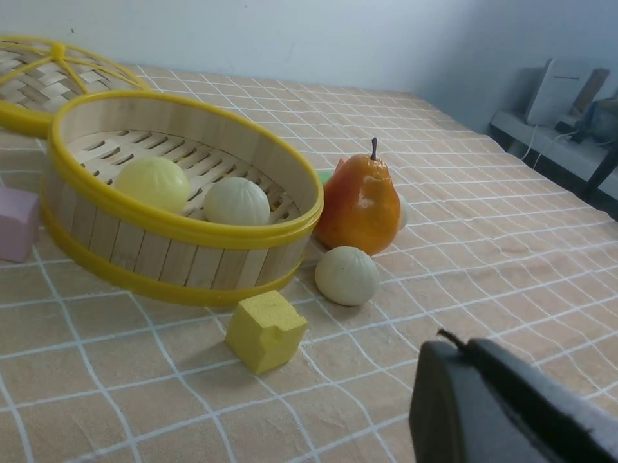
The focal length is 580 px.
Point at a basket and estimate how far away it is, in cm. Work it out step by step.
Position in the image: (188, 261)
Opposite edges: (49, 159), (307, 242)
Span in the image = √((307 − 49)² + (242 − 159)²) = 271 px
Real span ≈ 19.3 cm
Distance from the camera = focal length × real span / span in the image = 580 × 19.3 / 271 = 41.3 cm
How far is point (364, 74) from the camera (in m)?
1.048
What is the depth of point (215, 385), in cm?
34.8
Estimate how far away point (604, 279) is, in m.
0.658
